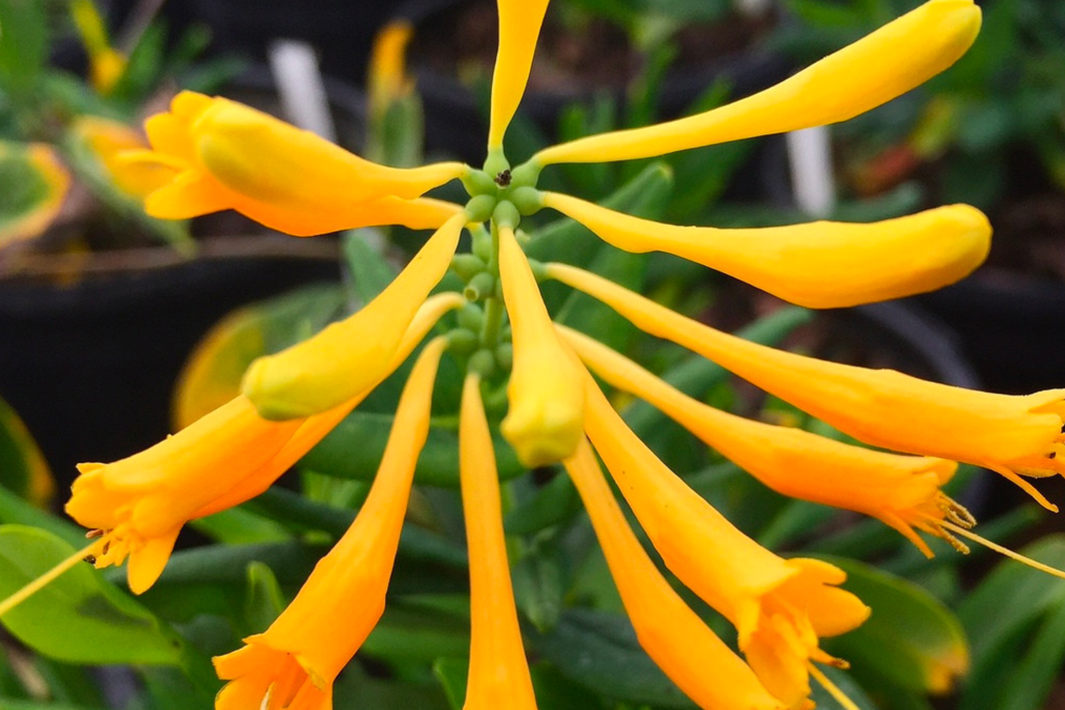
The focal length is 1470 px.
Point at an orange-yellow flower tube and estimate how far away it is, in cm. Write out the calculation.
Pixel: (812, 250)
Endpoints: (543, 202), (981, 260)
Size in the image = √((981 − 543)² + (260 − 202)²) = 442 px
Actual size ≈ 3.6 cm
Distance from the camera = focal length × actual size ÷ size in the image = 1470 × 3.6 ÷ 442 = 12.0 cm
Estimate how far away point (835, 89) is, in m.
0.127
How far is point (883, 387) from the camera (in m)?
0.125
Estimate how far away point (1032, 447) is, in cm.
12.1
